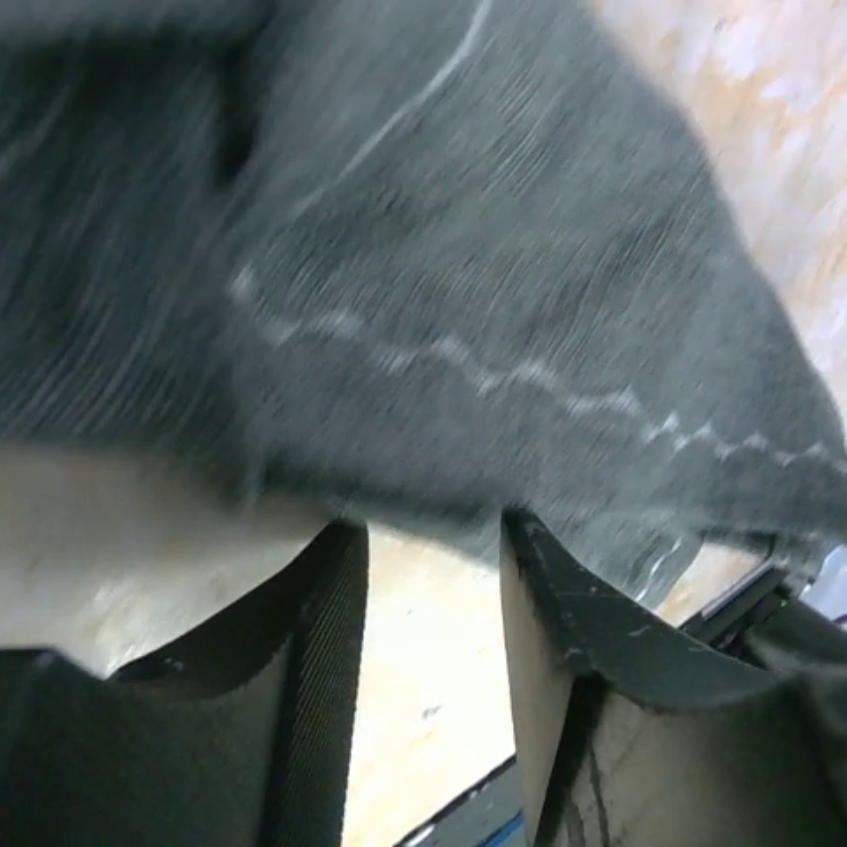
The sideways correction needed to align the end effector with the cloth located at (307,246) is 1.6 cm left.
